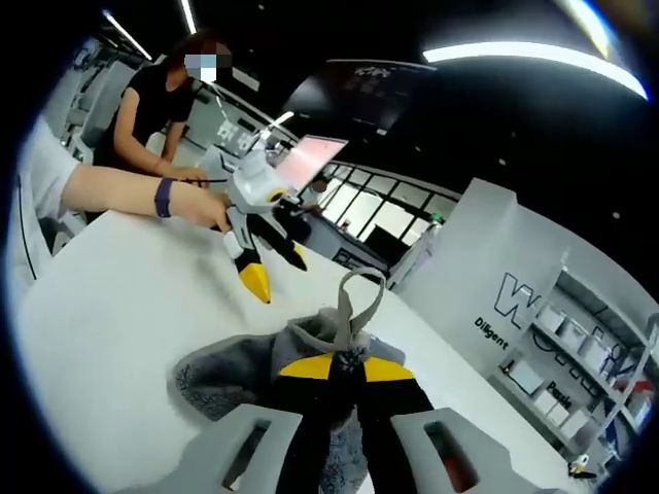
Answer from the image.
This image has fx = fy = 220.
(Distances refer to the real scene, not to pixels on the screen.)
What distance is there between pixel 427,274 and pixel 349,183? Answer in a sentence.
Measured in 3D, the distance from pixel 427,274 to pixel 349,183 is 3.76 m.

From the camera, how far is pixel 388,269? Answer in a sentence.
In camera coordinates, pixel 388,269 has a depth of 2.69 m.

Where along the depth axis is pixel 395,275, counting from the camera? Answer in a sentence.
Relative to the camera, pixel 395,275 sits at a depth of 2.58 m.

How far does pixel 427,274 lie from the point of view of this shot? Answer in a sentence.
From the lens, pixel 427,274 is about 2.59 m away.

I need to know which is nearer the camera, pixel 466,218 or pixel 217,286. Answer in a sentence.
For pixel 466,218 versus pixel 217,286, closer to the camera is pixel 217,286.

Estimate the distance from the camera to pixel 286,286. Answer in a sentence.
The distance from the camera to pixel 286,286 is 0.41 m.

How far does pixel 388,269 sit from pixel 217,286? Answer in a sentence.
Going straight from pixel 217,286 to pixel 388,269 covers 2.55 m.

